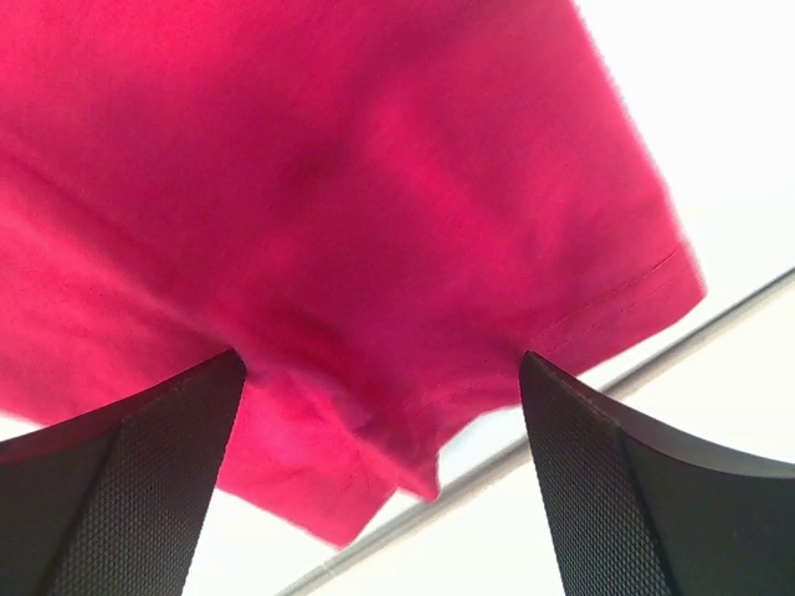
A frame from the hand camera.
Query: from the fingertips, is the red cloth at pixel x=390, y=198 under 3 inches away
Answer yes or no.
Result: yes
